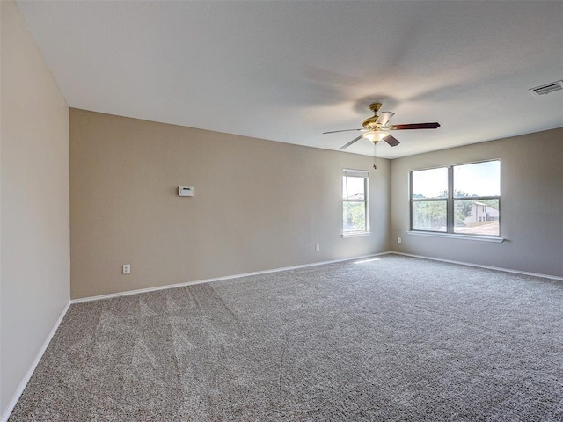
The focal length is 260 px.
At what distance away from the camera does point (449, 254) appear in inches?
212

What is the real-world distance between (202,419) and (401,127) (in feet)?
10.4

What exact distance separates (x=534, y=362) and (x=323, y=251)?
3593 mm

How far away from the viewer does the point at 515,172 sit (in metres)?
4.48

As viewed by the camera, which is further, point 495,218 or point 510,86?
point 495,218

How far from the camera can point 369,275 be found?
439cm

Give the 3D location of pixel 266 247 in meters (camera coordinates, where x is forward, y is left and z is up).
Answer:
(4.65, 0.26, -0.66)

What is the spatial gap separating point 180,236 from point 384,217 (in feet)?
15.9

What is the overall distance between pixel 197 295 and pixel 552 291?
4.82 m

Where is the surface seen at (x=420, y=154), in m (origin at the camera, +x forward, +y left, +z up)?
(5.85, -3.17, 1.29)

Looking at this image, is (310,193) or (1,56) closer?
(1,56)

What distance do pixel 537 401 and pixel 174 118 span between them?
4388mm

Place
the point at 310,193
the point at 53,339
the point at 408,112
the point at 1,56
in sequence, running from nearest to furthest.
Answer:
the point at 1,56, the point at 53,339, the point at 408,112, the point at 310,193

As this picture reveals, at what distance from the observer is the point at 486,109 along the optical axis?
328 centimetres

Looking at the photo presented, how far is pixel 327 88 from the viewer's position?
271 centimetres

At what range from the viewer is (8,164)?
5.05 feet

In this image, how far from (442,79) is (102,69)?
321 centimetres

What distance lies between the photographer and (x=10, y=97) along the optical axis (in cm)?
160

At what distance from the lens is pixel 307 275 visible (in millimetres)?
4414

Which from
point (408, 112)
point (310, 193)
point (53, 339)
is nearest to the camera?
point (53, 339)

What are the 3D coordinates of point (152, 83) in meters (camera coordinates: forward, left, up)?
(2.62, 1.31, 1.30)

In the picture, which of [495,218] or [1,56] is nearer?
[1,56]

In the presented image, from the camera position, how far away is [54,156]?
2543 millimetres
